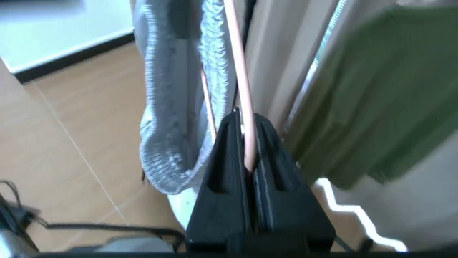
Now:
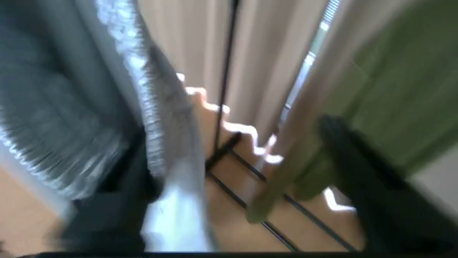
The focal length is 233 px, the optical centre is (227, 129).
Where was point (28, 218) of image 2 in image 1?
[63, 193]
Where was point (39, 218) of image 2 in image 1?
[71, 193]
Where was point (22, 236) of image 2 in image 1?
[58, 207]
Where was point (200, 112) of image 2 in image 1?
hidden
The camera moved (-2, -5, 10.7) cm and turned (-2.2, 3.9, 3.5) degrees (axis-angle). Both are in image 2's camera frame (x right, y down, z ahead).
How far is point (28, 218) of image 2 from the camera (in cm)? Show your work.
Same point in image 1: (63, 193)
Lens distortion: small
Without the rotation = (63, 193) rotated by (2.2, -3.9, -3.5) degrees = (44, 197)
Disparity in y = 197 - 218 = -21 px
Pixels from centre = 197 - 129 = 68 px
Depth = (focal length · move down - pixels from centre · move ahead) / disparity = (233 · (-5) - 68 · 10.7) / (-21) = (-1165 - 727.6) / (-21) = -1892.6 / (-21) = 90.1 cm
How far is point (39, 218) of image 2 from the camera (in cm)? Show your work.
Same point in image 1: (71, 193)
Lens distortion: small
Without the rotation = (71, 193) rotated by (2.2, -3.9, -3.5) degrees = (53, 197)
Disparity in y = 197 - 218 = -21 px
Pixels from centre = 197 - 129 = 68 px
Depth = (focal length · move down - pixels from centre · move ahead) / disparity = (233 · (-5) - 68 · 10.7) / (-21) = (-1165 - 727.6) / (-21) = -1892.6 / (-21) = 90.1 cm
